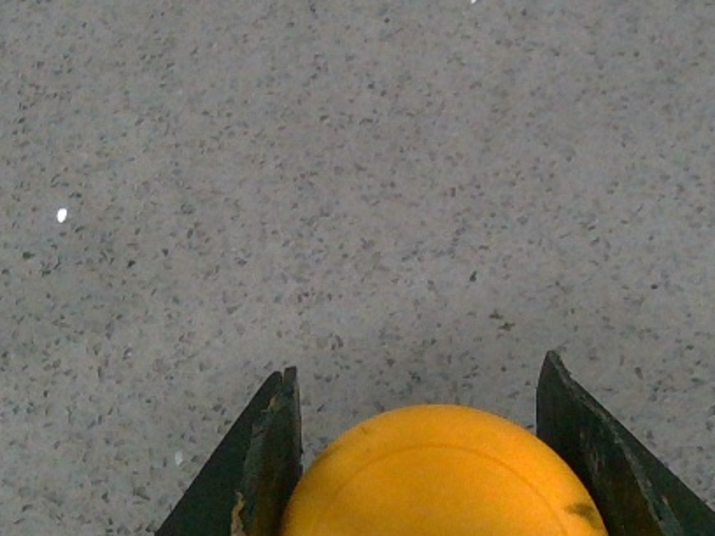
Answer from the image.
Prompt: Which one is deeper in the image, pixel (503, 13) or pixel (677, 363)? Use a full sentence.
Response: From the camera's viewpoint, the farther of pixel (677, 363) and pixel (503, 13) is pixel (503, 13).

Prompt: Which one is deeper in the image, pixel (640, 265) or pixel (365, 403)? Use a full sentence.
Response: From the camera's viewpoint, the farther of pixel (365, 403) and pixel (640, 265) is pixel (640, 265).

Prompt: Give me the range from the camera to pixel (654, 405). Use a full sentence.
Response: Along the camera's viewing axis, pixel (654, 405) is 19.4 centimeters out.

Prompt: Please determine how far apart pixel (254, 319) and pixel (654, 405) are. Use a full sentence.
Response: The straight-line distance between pixel (254, 319) and pixel (654, 405) is 11.3 centimeters.

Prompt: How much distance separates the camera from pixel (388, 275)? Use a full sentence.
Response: The distance between the lens and pixel (388, 275) is 21.1 centimeters.

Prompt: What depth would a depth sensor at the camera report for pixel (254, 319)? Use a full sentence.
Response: The range from the camera to pixel (254, 319) is 20.0 centimeters.

